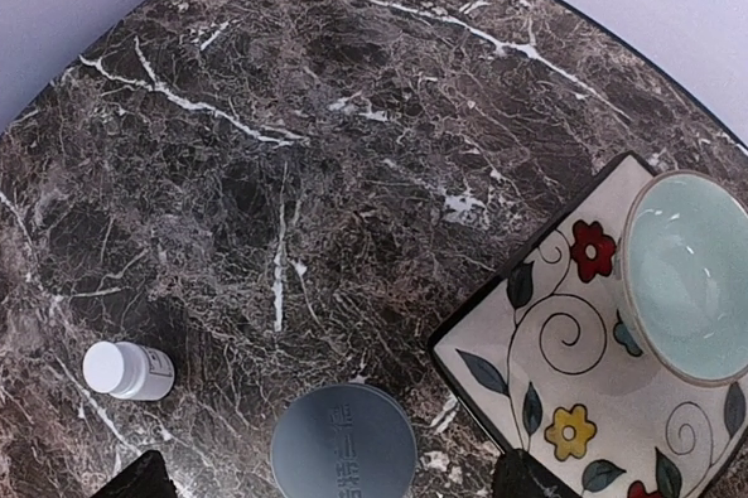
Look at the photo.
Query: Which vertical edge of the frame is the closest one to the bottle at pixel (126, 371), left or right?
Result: left
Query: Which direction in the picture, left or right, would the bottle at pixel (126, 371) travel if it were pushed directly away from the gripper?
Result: left
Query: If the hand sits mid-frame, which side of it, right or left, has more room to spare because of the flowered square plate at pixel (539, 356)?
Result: left
